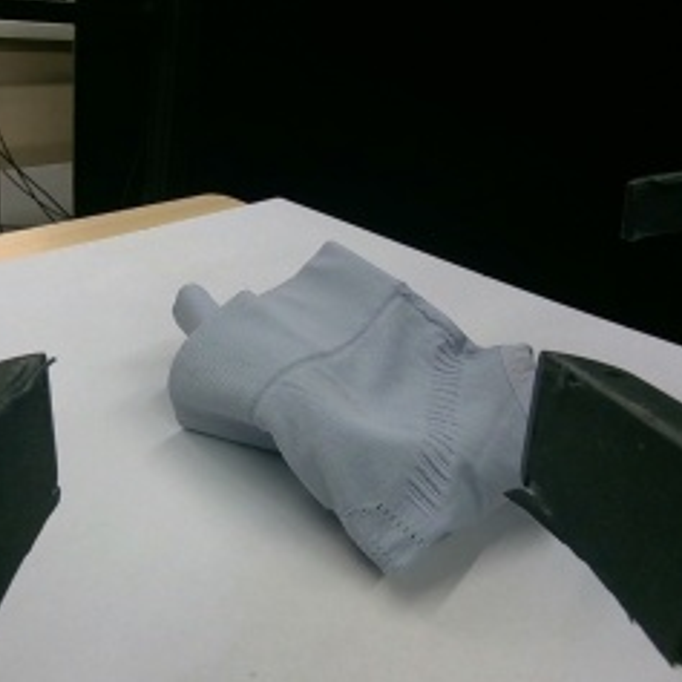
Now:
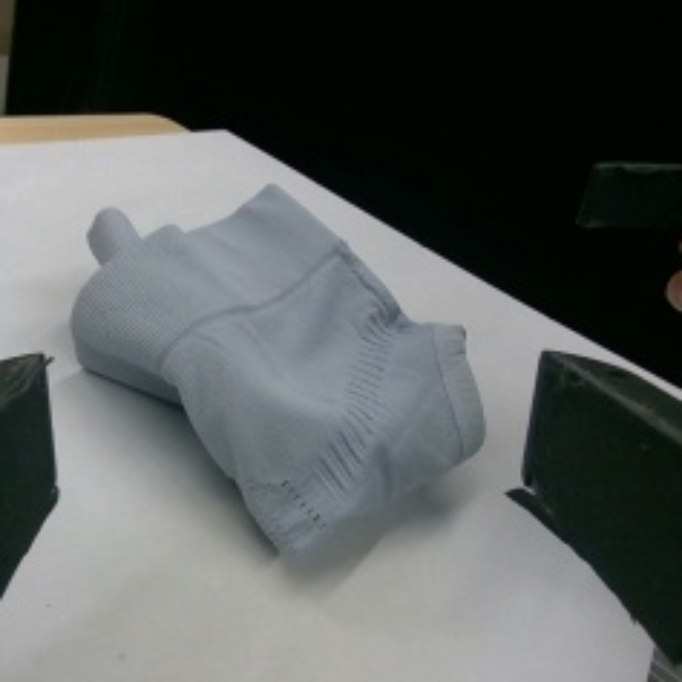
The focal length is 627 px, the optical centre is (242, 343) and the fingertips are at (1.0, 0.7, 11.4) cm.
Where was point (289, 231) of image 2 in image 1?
[351, 281]
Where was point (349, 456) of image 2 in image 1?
[435, 475]
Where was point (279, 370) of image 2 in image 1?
[360, 405]
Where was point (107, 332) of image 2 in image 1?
[201, 392]
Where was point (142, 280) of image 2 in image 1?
[225, 342]
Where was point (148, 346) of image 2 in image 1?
[239, 399]
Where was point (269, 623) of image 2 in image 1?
[383, 637]
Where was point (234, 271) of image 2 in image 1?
[307, 323]
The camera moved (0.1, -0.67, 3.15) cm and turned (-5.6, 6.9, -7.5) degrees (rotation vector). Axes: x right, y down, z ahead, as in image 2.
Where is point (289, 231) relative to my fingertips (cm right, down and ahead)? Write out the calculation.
Same point in image 1: (351, 281)
Lens distortion: small
With the camera's turn undone = (351, 281) rotated by (5.6, -6.9, 7.5) degrees = (287, 230)
Parallax in x = 287 - 289 = -2 px, too small to triangulate
Depth ≈ 32.9 cm
Right of the camera = (x - centre x) × depth / focal length = (289 - 242) × 32.9 / 627 = 2.5 cm
Down from the camera = (y - centre y) × depth / focal length = (231 - 343) × 32.9 / 627 = -5.9 cm
From the fingertips = (right, down, depth) - fingertips = (2.5, -5.9, 32.9) - (1.0, 0.7, 11.4) = (1.5, -6.6, 21.5) cm
Would the fingertips close on that exact spot? no
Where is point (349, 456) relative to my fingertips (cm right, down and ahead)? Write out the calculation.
Same point in image 1: (435, 475)
Lens distortion: small
With the camera's turn undone = (435, 475) rotated by (5.6, -6.9, 7.5) degrees = (339, 428)
Parallax in y = 428 - 456 = -28 px
Pixels from centre = 428 - 343 = 85 px
Depth = (focal length × move down - pixels from centre × move ahead) / parallax = (627 × (-0.67) - 85 × 3.15) / (-28) = (-420.09 - 267.75) / (-28) = -687.84 / (-28) = 24.6 cm
Right of the camera = (x - centre x) × depth / focal length = (349 - 242) × 24.6 / 627 = 4.2 cm
Down from the camera = (y - centre y) × depth / focal length = (456 - 343) × 24.6 / 627 = 4.4 cm
From the fingertips = (right, down, depth) - fingertips = (4.2, 4.4, 24.6) - (1.0, 0.7, 11.4) = (3.2, 3.7, 13.2) cm
Would the fingertips close on that exact spot? no
